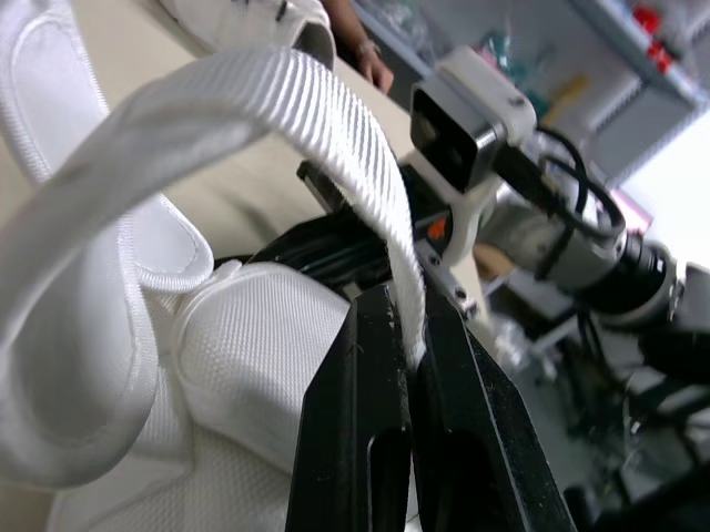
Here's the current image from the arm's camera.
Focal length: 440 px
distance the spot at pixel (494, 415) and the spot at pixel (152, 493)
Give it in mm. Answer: ~70 mm
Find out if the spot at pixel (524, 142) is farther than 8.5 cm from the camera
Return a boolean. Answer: true
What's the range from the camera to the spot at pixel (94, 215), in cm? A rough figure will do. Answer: The camera is 7 cm from the spot at pixel (94, 215).
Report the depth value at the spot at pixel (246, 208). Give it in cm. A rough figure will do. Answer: The spot at pixel (246, 208) sits about 26 cm away.
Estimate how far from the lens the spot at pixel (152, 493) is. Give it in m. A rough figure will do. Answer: 0.09 m or so.
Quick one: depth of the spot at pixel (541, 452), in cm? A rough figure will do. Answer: Estimated at 6 cm.
